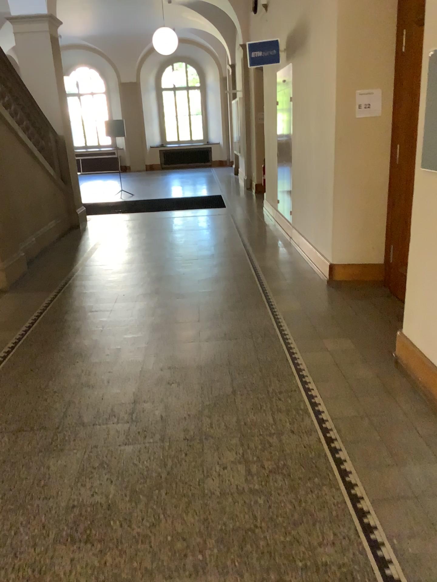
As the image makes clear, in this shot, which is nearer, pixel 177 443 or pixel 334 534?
pixel 334 534

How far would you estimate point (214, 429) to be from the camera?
259 centimetres

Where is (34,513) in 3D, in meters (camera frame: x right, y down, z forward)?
(-0.79, 0.99, 2.08)

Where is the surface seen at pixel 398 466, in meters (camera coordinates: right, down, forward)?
(0.83, 0.84, 2.23)

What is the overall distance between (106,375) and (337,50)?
324 cm

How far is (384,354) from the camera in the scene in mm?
3287

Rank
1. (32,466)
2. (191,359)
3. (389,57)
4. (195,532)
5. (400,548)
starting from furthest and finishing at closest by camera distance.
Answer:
(389,57) > (191,359) > (32,466) > (195,532) > (400,548)

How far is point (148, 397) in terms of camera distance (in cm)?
293

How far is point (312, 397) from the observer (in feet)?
9.29

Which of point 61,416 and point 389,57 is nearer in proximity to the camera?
point 61,416

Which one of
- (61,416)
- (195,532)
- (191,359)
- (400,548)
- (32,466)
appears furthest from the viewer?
(191,359)

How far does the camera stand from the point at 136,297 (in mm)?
4641

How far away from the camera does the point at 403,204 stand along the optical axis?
13.2 ft

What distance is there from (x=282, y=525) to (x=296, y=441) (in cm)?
56

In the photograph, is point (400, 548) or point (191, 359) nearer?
point (400, 548)

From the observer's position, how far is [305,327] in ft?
12.5

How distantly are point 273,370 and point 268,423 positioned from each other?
599 mm

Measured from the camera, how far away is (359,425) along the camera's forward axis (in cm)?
255

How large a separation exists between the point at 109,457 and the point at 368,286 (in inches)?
119

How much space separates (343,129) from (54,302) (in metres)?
3.13

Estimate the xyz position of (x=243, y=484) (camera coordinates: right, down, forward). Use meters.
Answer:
(0.12, 0.90, 2.18)

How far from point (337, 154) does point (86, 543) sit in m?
3.66

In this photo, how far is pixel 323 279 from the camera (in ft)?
15.8
